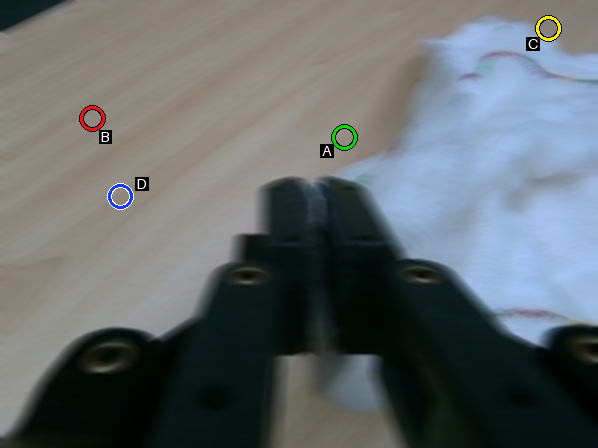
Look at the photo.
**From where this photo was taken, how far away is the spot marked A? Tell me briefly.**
Estimated at 0.209 m.

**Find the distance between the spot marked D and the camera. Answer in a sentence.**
It's about 0.188 m away.

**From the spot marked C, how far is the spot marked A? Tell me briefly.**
About 0.165 m.

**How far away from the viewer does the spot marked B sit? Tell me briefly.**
Somewhere near 0.216 m.

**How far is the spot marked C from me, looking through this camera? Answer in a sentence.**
The depth is 0.262 m.

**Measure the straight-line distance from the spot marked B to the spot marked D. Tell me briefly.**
Just about 0.060 m.

